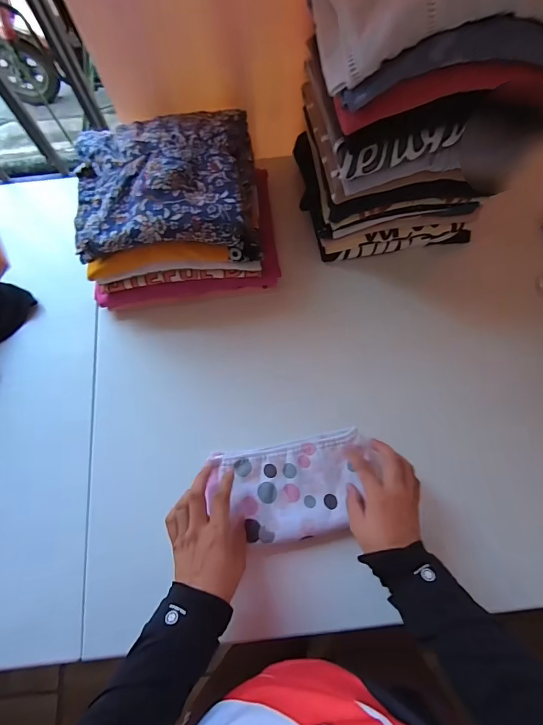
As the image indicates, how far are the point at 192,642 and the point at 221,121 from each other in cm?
64.5

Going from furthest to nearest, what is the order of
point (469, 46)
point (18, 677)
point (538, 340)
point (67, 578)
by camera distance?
1. point (18, 677)
2. point (67, 578)
3. point (538, 340)
4. point (469, 46)

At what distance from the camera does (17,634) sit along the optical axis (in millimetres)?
654

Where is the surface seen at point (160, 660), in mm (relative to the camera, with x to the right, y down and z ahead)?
(-105, 282, 352)

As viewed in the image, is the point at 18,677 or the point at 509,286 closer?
the point at 509,286

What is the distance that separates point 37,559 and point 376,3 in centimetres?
89.2

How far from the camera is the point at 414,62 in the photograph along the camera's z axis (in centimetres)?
34.1

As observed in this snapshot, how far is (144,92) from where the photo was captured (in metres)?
0.551

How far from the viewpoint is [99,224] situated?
1.601 feet

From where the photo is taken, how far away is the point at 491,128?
413 mm

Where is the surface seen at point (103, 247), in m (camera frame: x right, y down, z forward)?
(-0.218, -0.149, 0.481)

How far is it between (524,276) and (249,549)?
0.588 meters

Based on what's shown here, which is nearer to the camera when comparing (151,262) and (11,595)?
(151,262)

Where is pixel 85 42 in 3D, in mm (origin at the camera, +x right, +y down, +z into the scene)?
(-248, -425, 494)

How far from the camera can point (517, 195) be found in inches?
25.47

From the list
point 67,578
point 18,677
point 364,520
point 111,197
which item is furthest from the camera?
point 18,677

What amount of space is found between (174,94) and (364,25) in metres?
0.336

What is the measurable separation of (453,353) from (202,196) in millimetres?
491

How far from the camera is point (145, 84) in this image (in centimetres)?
54.4

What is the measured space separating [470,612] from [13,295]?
2.348 ft

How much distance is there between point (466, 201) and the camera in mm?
541

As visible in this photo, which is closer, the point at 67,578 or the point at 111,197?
the point at 111,197

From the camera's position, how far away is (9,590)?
0.631m
